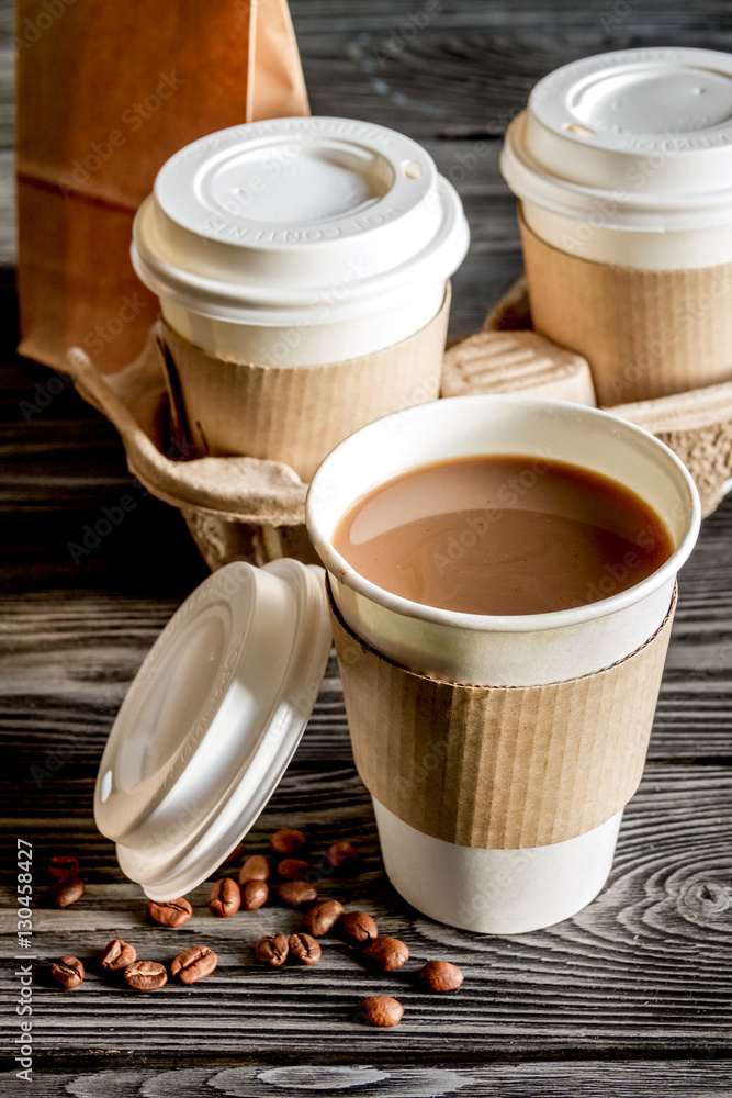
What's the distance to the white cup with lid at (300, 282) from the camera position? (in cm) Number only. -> 47.9
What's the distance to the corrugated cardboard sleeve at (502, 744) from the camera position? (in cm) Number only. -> 39.4
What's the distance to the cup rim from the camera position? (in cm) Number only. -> 36.7
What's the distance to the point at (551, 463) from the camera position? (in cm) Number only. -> 43.1
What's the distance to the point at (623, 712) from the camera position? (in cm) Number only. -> 40.2
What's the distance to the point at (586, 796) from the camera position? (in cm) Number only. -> 40.9
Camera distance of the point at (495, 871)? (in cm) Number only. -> 41.9
